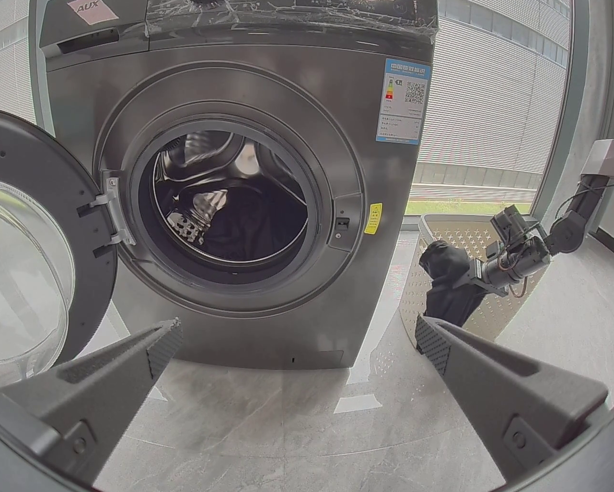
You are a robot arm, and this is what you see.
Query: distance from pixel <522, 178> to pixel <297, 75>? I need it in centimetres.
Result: 174.9 centimetres
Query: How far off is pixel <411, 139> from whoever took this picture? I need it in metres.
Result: 0.310 metres
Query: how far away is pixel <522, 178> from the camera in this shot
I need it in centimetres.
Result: 127.5 centimetres
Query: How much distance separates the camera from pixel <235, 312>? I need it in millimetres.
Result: 501 millimetres
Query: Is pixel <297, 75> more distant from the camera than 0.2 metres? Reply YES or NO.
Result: YES
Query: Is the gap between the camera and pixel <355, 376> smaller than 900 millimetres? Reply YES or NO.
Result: YES
